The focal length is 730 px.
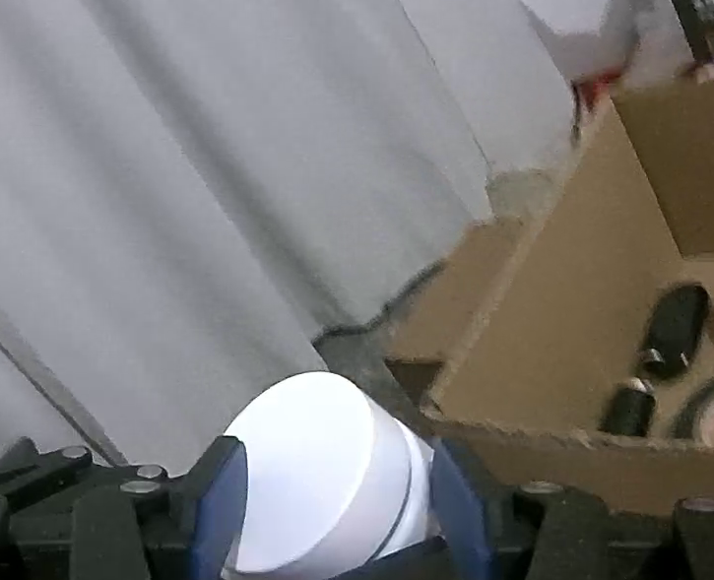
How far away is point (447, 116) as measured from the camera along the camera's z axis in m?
1.516

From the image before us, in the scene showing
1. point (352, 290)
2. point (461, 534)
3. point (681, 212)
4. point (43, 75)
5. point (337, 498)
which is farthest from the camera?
point (352, 290)

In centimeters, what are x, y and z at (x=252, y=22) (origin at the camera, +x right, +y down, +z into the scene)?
(-18.9, -49.2, 128.3)

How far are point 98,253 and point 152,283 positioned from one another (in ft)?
0.354

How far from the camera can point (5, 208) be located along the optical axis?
40.40 inches

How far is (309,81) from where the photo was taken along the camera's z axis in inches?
54.04

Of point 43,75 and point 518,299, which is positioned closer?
point 518,299

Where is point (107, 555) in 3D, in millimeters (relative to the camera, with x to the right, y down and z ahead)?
(-28, 30, 76)

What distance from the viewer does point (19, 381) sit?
1.039 metres

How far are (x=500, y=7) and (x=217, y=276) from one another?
0.945m

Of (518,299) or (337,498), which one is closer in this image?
(337,498)

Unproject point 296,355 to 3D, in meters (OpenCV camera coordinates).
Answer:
(-0.115, 0.126, 1.406)

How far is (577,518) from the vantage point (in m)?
0.087

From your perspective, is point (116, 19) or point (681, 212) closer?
point (681, 212)

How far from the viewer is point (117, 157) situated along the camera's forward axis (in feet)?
3.748

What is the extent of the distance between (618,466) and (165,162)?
3.582ft

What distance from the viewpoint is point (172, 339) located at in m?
1.225

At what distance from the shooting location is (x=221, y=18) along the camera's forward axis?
1237 mm

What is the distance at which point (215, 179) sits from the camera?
4.241 ft

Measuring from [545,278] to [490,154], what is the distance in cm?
131.8

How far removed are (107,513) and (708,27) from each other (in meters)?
1.157

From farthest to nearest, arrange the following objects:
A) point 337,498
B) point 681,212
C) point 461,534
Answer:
point 681,212 > point 337,498 > point 461,534

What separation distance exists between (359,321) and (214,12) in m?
0.665
